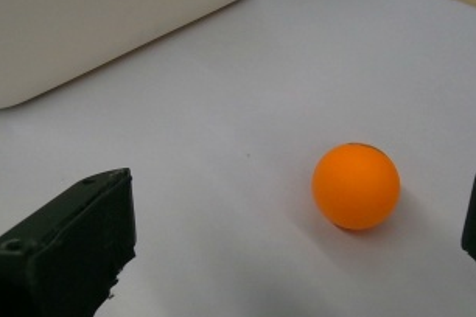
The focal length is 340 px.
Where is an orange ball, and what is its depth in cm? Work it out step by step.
Location: (357, 187)
Edge pixels: (325, 155), (387, 216)
Size in pixels = sqrt((387 - 325)**2 + (216 - 155)**2) = 87 px
True size ~ 3.8 cm
Depth = focal length * true size / size in pixels = 340 * 3.8 / 87 = 14.9 cm
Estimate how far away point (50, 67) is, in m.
0.21
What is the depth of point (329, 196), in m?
0.15
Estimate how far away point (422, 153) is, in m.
0.19
